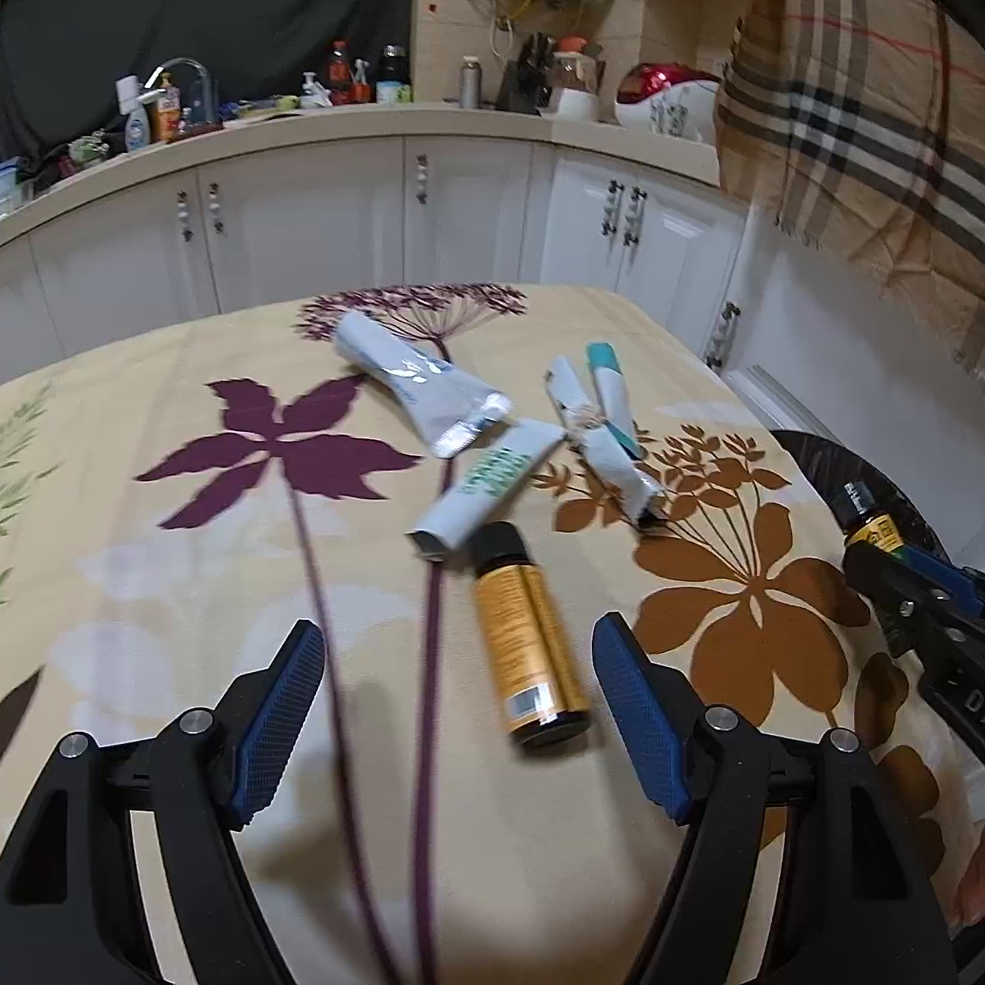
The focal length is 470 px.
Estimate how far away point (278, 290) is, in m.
0.913
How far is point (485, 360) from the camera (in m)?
0.259
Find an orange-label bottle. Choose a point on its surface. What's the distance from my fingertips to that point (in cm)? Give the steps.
Where the fingertips would meet: at (456, 629), depth ~ 13.1 cm
Orange-label bottle: at (526, 645), depth ~ 12.1 cm
Ahead = object depth - fingertip depth = 12.1 - 13.1 = -1.0 cm
Right of the fingertips ~ 1.9 cm
Down from the fingertips ~ 0.2 cm
Total distance = sqrt(ahead**2 + right**2 + down**2) = sqrt((-1.0)**2 + 1.9**2 + 0.2**2) = 2.2 cm
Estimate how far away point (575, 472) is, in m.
0.198
